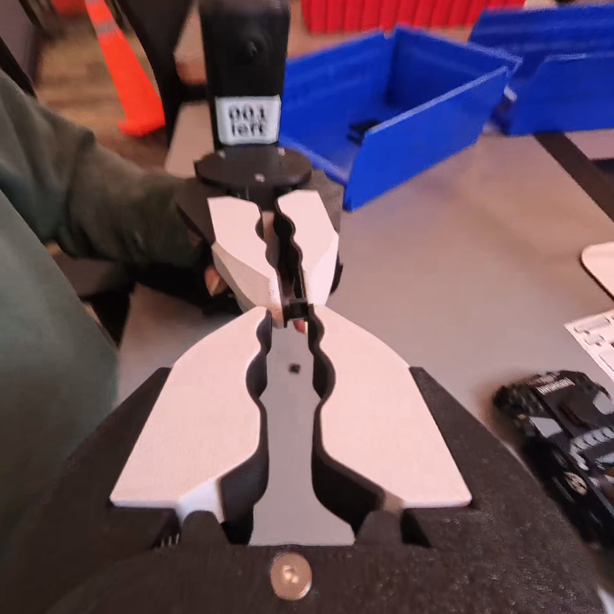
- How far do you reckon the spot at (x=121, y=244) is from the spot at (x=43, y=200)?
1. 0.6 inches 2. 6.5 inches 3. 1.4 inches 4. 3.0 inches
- 4.
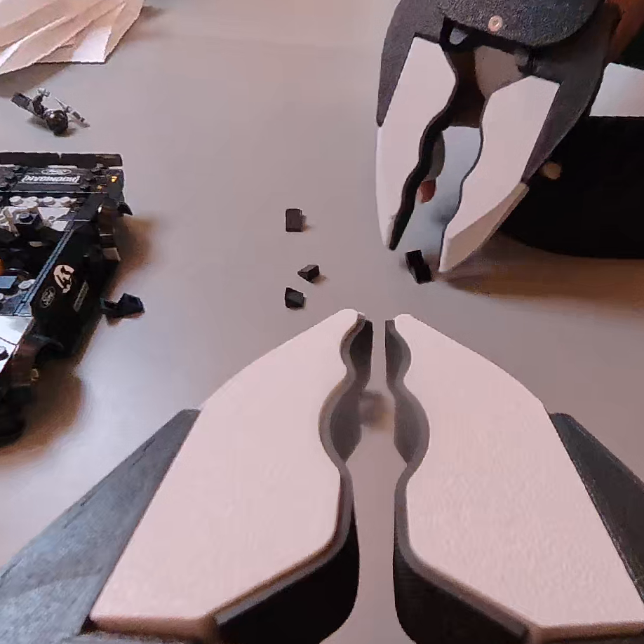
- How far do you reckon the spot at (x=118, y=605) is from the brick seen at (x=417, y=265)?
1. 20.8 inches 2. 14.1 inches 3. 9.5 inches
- 3.
